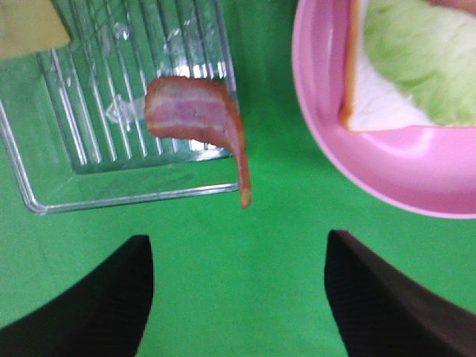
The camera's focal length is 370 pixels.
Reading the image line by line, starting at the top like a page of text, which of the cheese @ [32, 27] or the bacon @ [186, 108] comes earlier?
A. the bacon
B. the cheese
B
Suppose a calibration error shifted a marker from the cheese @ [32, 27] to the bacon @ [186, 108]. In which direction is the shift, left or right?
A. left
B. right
B
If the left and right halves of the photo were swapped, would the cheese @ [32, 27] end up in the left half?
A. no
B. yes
A
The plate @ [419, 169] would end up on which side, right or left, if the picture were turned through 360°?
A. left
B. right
B
